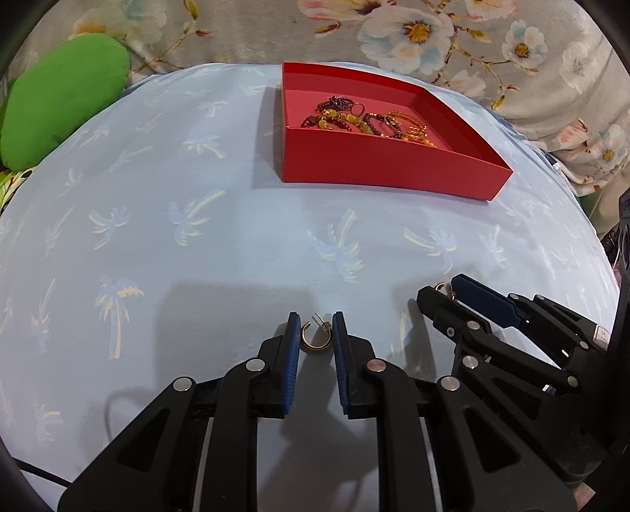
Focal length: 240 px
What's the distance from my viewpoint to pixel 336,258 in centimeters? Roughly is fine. around 15 cm
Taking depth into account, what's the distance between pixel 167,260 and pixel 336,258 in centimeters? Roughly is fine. around 11 cm
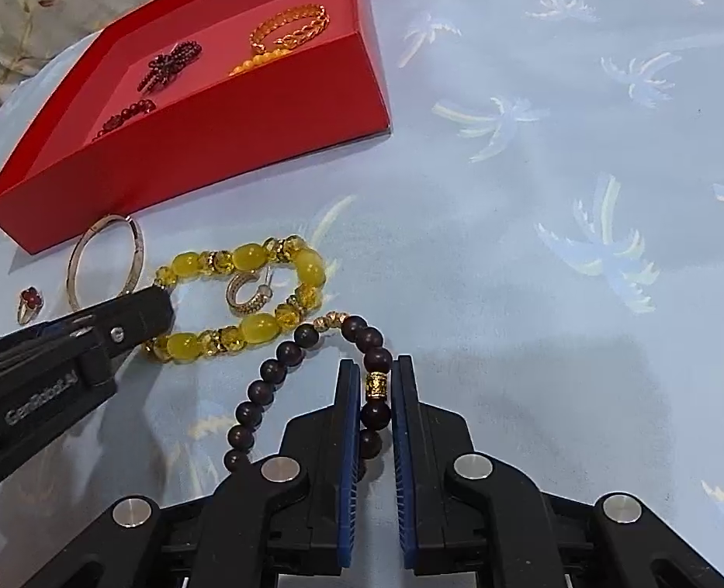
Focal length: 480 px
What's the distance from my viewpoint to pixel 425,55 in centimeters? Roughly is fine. around 23 cm
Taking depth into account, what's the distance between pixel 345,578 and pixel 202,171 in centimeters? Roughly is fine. around 18 cm
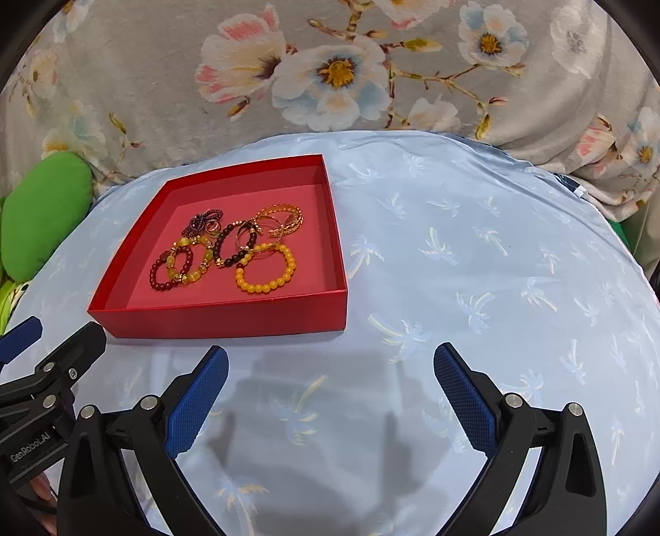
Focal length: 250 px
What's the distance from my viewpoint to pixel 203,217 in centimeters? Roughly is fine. around 29 cm
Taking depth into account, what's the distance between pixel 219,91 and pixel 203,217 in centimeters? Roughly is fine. around 28 cm
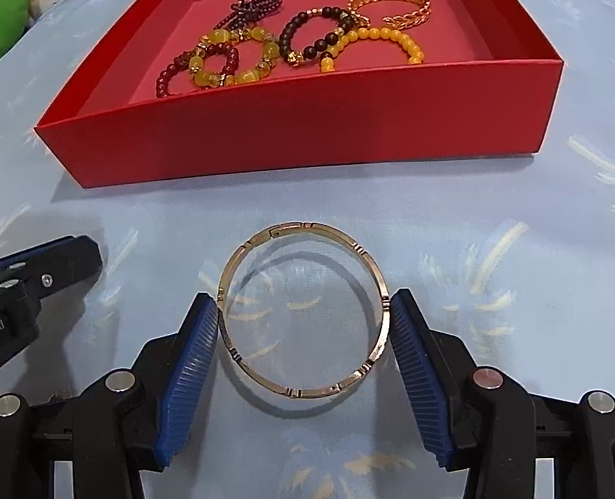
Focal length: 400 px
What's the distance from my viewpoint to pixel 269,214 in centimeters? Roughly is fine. around 17 cm
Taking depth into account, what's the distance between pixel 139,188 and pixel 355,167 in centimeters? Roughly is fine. around 11 cm
